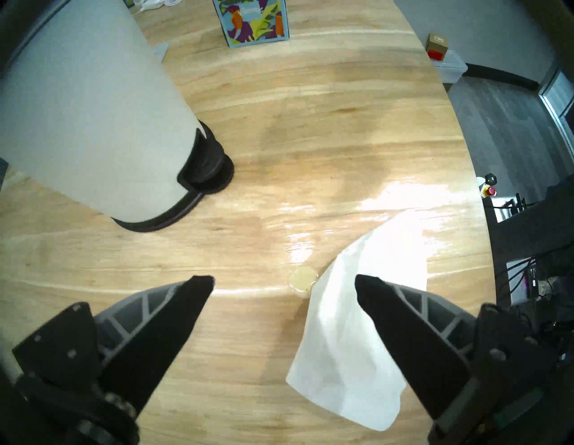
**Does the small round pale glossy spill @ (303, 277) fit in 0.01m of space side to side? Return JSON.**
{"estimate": false}

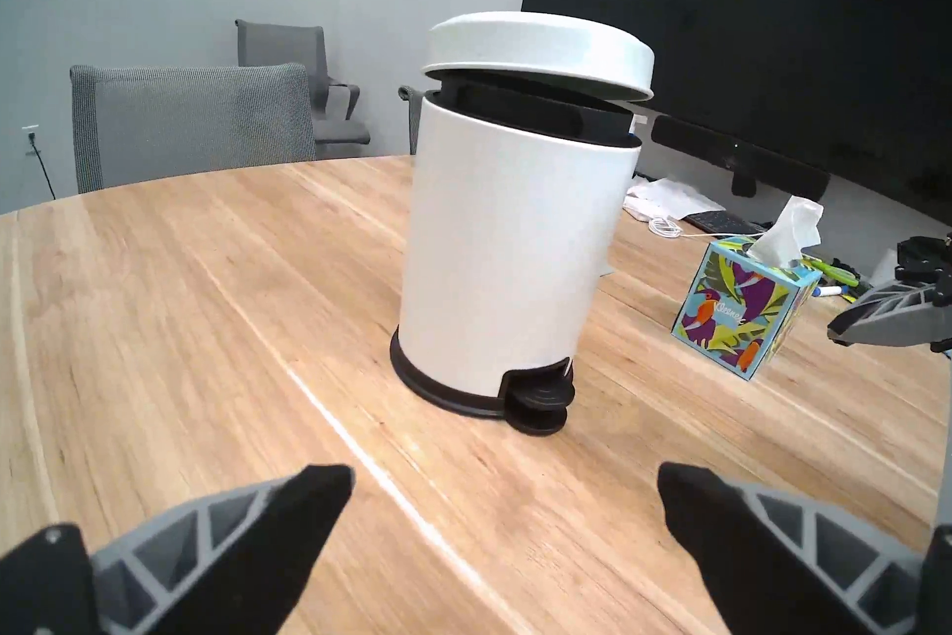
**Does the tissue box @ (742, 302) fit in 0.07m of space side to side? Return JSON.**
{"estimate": false}

